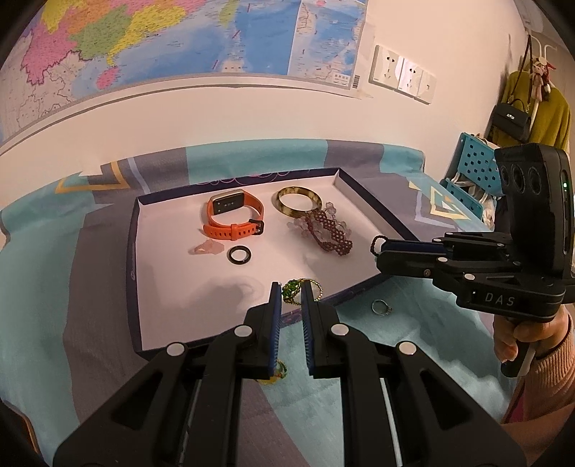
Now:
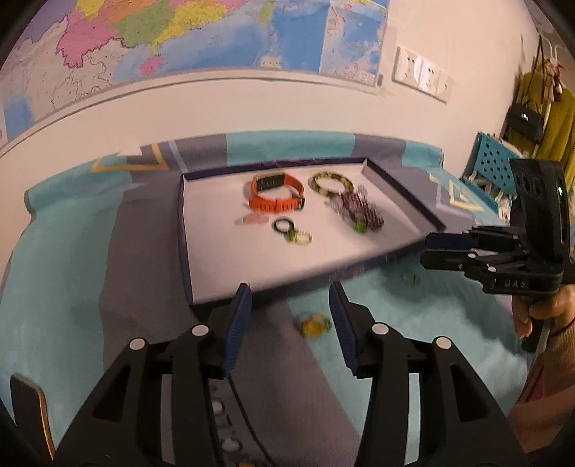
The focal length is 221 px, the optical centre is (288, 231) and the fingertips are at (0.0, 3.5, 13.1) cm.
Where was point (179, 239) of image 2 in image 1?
[128, 274]
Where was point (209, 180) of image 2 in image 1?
[166, 202]
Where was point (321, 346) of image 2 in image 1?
[275, 393]
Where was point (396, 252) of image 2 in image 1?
[366, 282]
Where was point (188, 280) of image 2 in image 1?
[136, 321]
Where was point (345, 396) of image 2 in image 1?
[301, 441]
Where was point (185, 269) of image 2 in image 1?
[133, 309]
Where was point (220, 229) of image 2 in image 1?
[173, 259]
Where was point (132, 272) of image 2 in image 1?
[90, 307]
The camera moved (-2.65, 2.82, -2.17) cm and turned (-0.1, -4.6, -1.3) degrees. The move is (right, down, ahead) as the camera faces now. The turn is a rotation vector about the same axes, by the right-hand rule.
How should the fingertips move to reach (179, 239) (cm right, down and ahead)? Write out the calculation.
Same point in image 1: (128, 274)
Lens distortion: too large to triangulate
Estimated depth: about 17.2 cm
Right of the camera: about -9.4 cm
Down from the camera: about 0.7 cm
Offset = (right, down, depth) - fingertips = (-9.4, 0.7, 17.2) - (0.0, 3.5, 13.1) = (-9.4, -2.8, 4.1) cm
Between the fingers? no
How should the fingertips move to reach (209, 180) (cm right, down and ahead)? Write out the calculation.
Same point in image 1: (166, 202)
Lens distortion: too large to triangulate
Estimated depth: about 26.9 cm
Right of the camera: about -10.3 cm
Down from the camera: about -6.7 cm
Offset = (right, down, depth) - fingertips = (-10.3, -6.7, 26.9) - (0.0, 3.5, 13.1) = (-10.3, -10.2, 13.8) cm
Between the fingers? no
